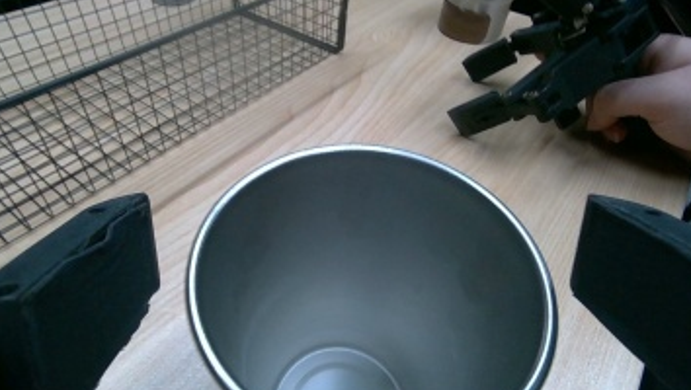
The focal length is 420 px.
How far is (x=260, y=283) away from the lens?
14.0cm

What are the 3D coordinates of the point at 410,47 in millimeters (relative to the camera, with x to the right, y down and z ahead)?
(64, -147, 421)

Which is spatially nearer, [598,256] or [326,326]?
[598,256]

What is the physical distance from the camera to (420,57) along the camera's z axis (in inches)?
16.04

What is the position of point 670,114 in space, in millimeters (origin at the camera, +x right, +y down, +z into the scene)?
(191, -48, 259)

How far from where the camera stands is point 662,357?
7.2 cm

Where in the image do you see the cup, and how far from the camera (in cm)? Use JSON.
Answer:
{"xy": [365, 279], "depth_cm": 16.2}

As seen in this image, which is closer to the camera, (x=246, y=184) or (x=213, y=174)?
(x=246, y=184)

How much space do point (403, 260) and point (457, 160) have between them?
0.561ft

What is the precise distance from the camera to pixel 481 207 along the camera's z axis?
121 mm

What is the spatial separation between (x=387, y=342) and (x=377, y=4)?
1.393ft

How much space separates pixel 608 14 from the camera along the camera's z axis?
0.261m

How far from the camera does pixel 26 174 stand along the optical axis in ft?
0.835

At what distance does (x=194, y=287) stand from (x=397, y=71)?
33.8cm

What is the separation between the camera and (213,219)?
0.105 meters

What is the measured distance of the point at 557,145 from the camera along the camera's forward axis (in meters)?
0.325

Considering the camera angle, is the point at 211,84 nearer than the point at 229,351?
No

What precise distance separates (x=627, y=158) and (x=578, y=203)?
0.235ft
